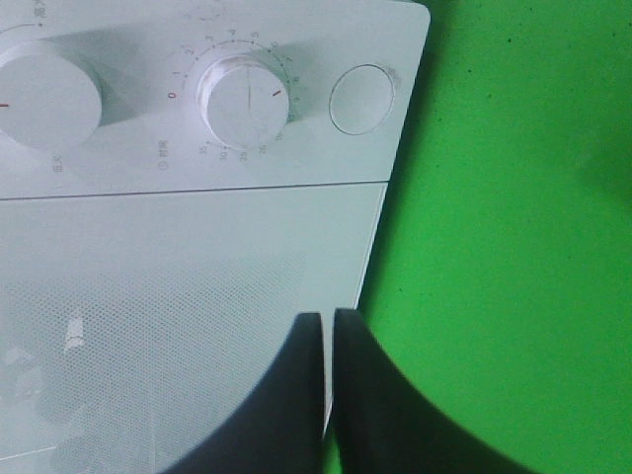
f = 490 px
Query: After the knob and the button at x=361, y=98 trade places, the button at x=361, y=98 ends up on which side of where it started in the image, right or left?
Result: left
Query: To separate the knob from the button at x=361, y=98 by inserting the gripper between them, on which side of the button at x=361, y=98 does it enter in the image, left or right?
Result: left
